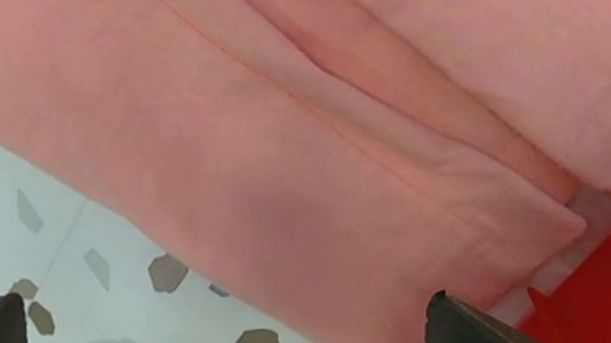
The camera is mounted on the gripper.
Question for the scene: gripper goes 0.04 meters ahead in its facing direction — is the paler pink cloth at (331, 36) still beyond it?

Yes

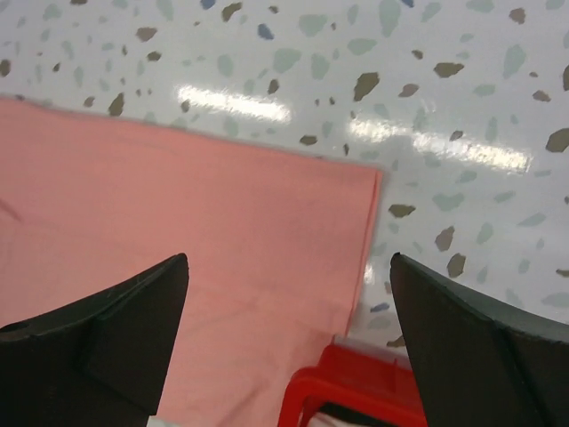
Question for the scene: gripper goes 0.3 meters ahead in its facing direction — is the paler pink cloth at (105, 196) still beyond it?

No

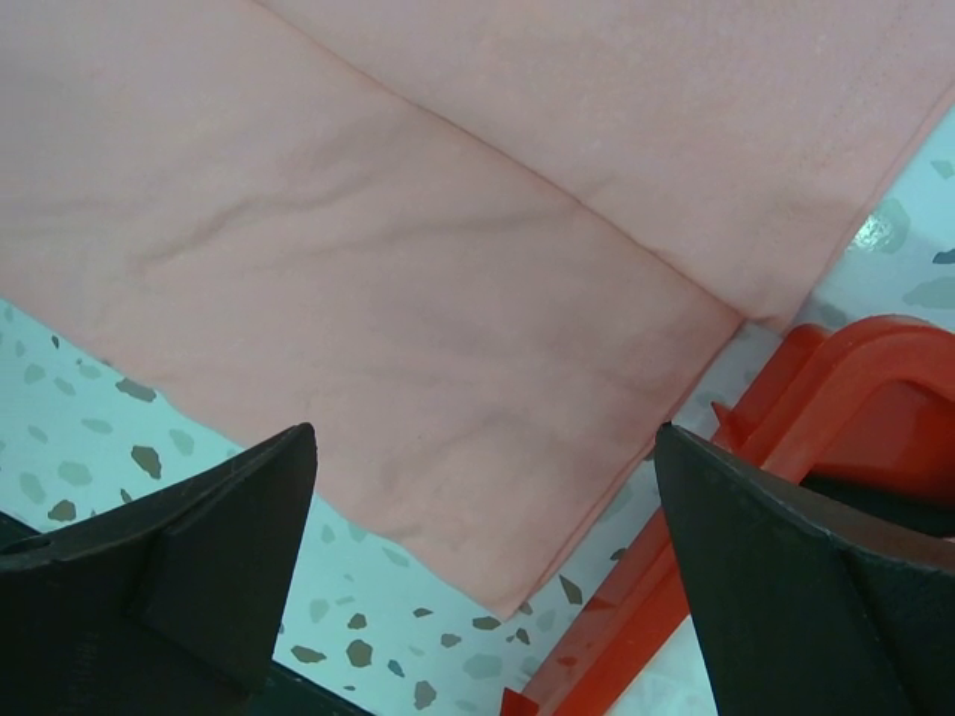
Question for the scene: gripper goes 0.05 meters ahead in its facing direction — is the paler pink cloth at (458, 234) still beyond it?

Yes

